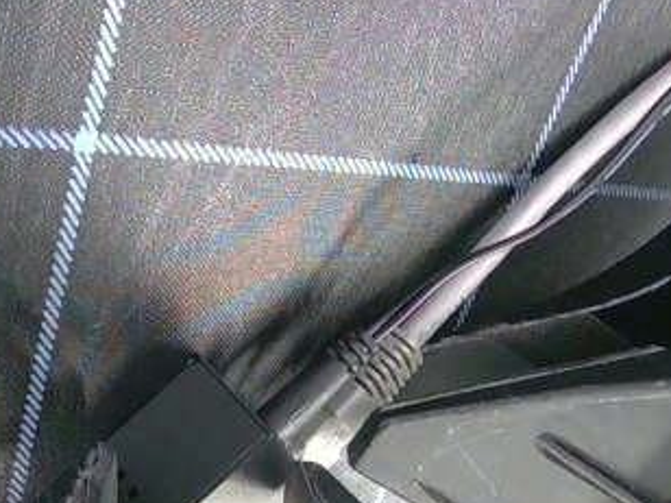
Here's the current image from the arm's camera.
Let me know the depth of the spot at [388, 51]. 15.3 cm.
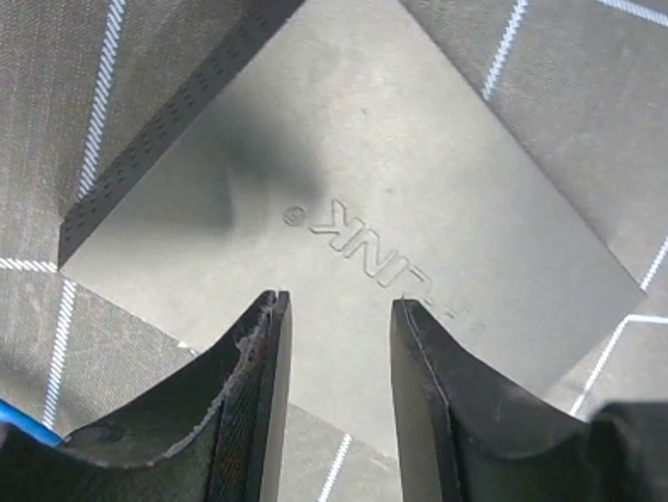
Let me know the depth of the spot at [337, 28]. 14.6 cm.
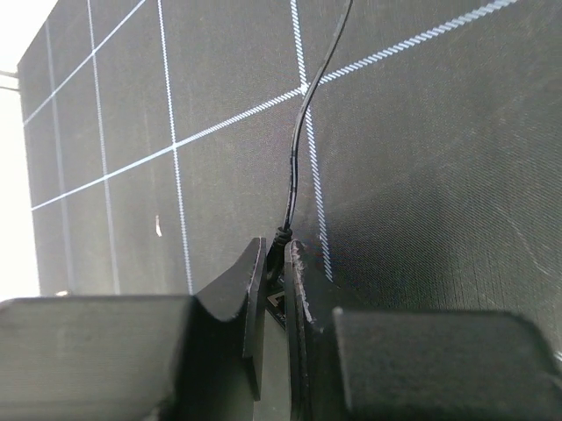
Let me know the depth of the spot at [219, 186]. 19.3 cm.
